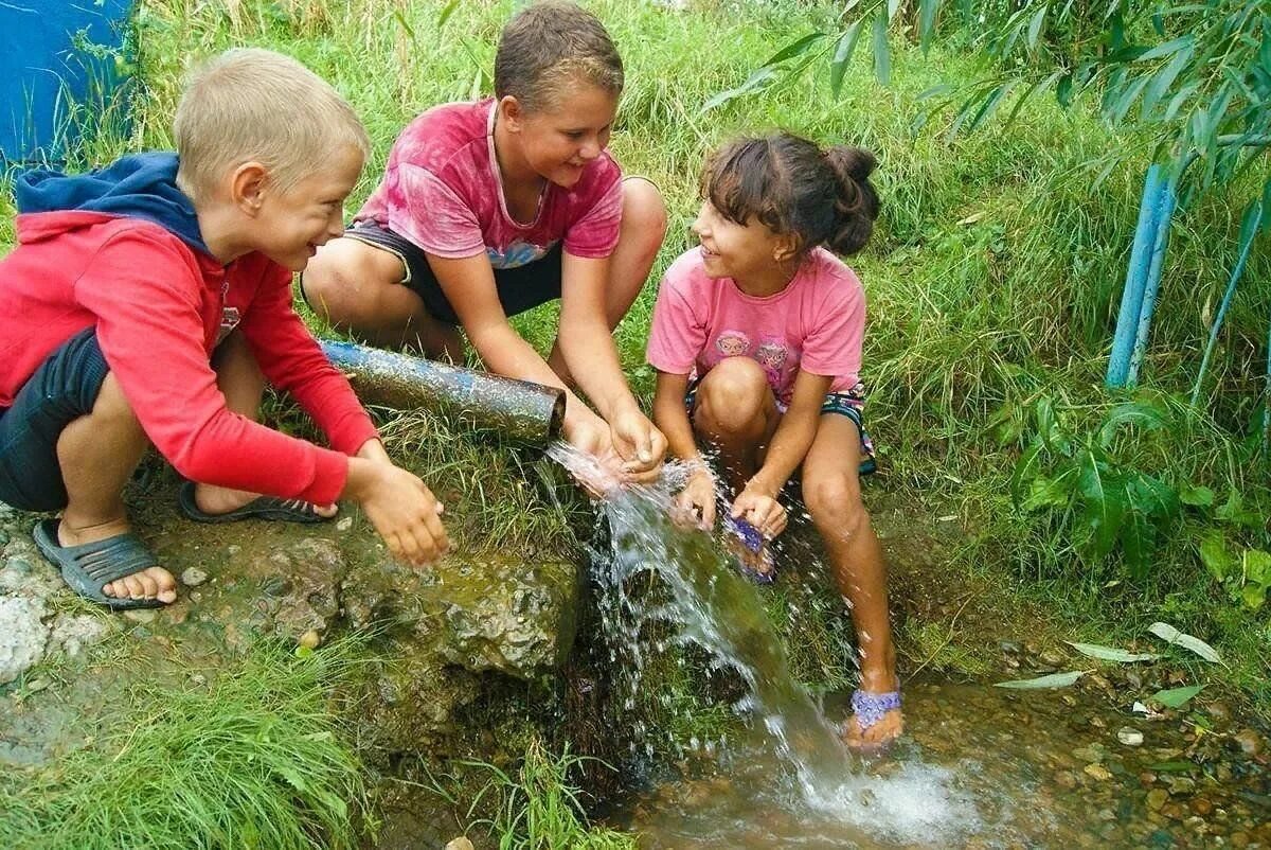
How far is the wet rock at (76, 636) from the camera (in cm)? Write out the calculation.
Endpoints: (50, 635), (106, 635)
Actual span ~ 11.0 cm
Apparent span = 106 - 50 = 56 px
Focal length ~ 1190 px
Distance from the camera = focal length * actual span / apparent span = 1190 * 11.0 / 56 = 233.8 cm
